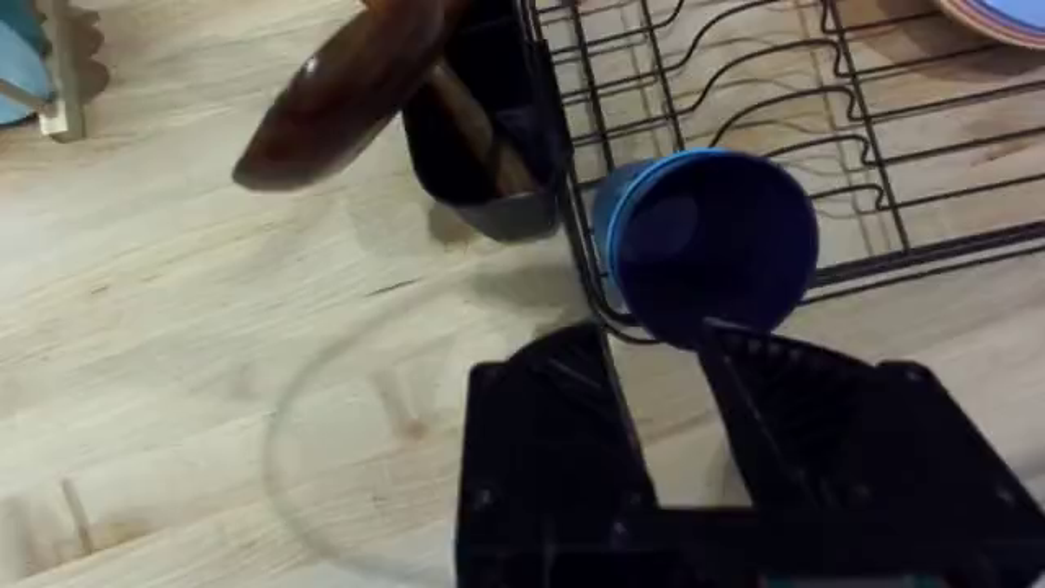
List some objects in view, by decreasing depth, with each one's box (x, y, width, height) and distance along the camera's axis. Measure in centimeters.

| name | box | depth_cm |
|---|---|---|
| black wire dish rack | [521, 0, 524, 343] | 36.1 |
| wooden rack | [0, 0, 85, 142] | 35.0 |
| blue cup | [593, 149, 225, 201] | 32.7 |
| black utensil holder | [403, 0, 168, 243] | 30.1 |
| brown wooden spoon | [233, 0, 303, 196] | 12.9 |

